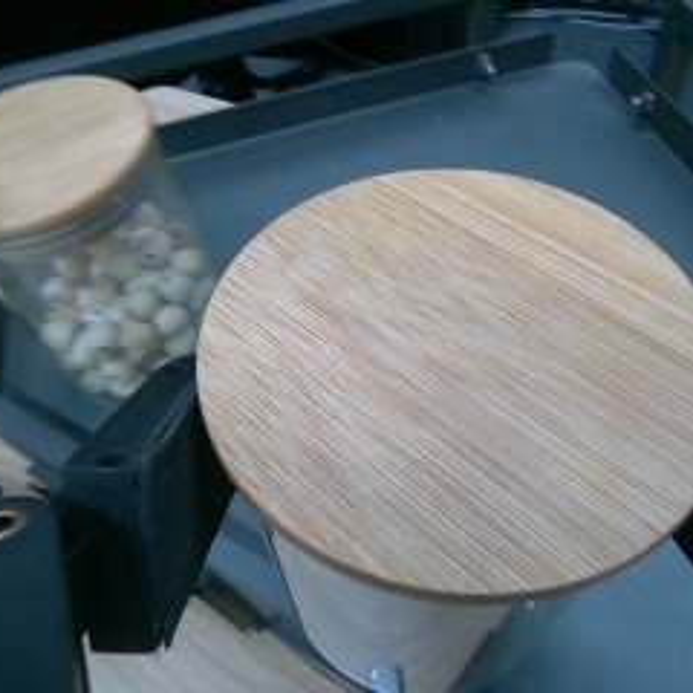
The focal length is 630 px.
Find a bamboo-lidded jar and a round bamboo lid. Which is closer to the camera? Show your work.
Bamboo-lidded jar: pixel (38, 180), depth ≈ 16.2 cm
Round bamboo lid: pixel (466, 379), depth ≈ 7.4 cm
Compare the depths: 7.4 < 16.2
Answer: round bamboo lid
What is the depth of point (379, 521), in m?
0.07
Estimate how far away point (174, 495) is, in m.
0.07
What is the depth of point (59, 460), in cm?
19.0
